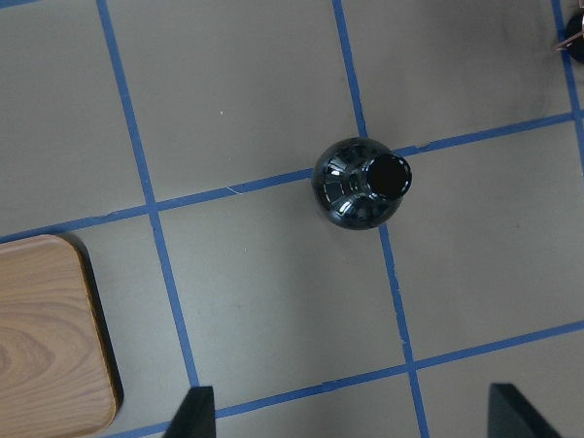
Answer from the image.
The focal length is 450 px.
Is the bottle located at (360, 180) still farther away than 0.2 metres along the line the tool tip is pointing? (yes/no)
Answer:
no
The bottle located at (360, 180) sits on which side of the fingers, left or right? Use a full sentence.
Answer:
Horizontally, the bottle located at (360, 180) is offset from the gripper to the right.
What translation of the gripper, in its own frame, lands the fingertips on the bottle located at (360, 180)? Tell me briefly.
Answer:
You'd move 0.013 metres right, 0.077 metres up and 0.109 metres forward.
